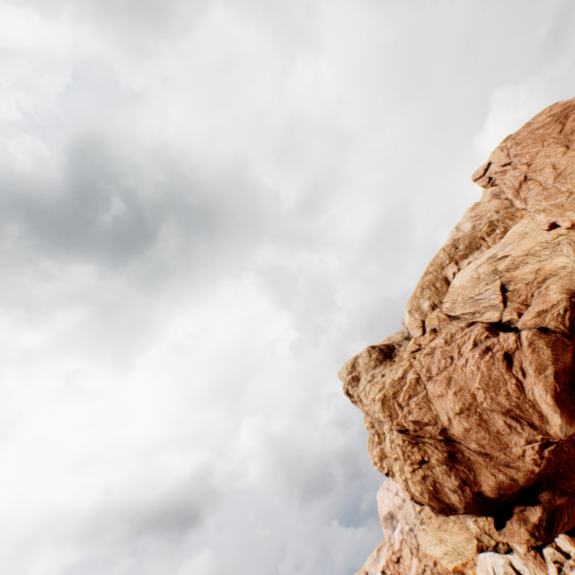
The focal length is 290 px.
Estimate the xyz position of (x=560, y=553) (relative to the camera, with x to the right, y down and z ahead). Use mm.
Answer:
(39805, 38887, 41969)

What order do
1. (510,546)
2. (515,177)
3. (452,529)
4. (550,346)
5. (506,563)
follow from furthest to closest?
(452,529) > (510,546) > (506,563) > (515,177) > (550,346)

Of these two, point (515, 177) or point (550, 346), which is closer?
point (550, 346)

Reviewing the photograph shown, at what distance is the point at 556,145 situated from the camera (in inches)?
986

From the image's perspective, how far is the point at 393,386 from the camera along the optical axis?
2792 centimetres

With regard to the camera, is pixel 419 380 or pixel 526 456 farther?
pixel 419 380

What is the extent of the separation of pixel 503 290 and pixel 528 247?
14.1 feet

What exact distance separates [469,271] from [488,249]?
14.0 ft

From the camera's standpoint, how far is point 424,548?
6781 centimetres

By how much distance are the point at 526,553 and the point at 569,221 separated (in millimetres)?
52824

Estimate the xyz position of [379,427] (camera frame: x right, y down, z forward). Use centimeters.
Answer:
(1007, 1528, 3145)

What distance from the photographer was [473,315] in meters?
26.7

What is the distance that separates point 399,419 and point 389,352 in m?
14.6

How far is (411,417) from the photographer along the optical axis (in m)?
25.6

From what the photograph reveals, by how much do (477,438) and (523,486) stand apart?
4186 mm

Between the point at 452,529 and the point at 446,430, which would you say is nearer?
the point at 446,430

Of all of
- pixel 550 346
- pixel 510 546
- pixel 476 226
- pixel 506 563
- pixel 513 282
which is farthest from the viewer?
pixel 510 546

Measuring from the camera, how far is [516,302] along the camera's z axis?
2480 cm

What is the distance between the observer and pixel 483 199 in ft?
144

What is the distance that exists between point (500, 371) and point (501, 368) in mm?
210

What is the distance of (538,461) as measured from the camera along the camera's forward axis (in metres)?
19.7

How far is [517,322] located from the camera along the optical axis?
22859 millimetres

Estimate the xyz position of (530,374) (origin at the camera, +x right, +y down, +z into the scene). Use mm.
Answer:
(16919, 6036, 20016)
